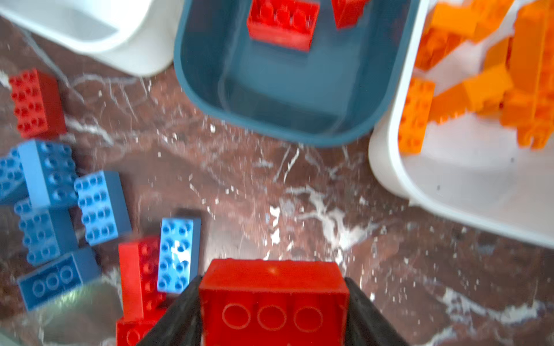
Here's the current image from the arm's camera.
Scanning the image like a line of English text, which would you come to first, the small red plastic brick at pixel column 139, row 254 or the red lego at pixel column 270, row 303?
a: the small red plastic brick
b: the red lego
a
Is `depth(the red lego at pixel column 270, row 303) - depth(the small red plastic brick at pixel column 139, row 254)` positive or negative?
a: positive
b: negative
b
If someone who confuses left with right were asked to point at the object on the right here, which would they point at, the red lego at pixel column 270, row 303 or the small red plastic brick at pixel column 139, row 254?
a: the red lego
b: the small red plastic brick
b
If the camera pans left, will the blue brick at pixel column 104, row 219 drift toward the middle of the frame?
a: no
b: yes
b
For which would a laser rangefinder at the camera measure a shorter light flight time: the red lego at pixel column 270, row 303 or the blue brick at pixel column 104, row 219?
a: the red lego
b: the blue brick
a
